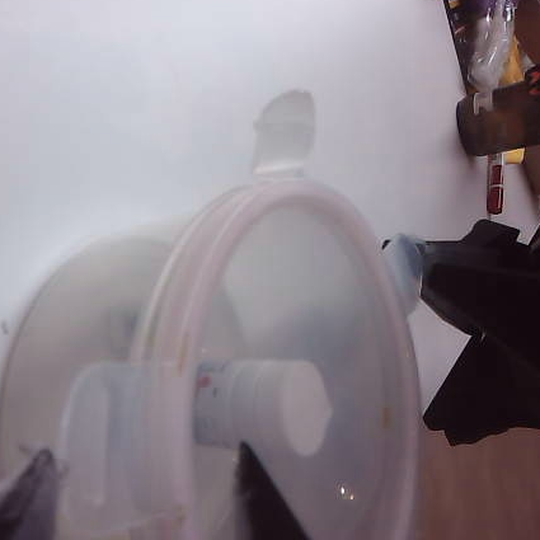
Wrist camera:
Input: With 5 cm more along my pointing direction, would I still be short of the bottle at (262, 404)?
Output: yes
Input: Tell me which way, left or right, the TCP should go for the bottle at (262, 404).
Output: Right, that's it.
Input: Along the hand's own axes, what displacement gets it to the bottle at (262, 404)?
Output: The gripper should go 2.9 cm to the right, 6.8 cm down and 8.2 cm forward.
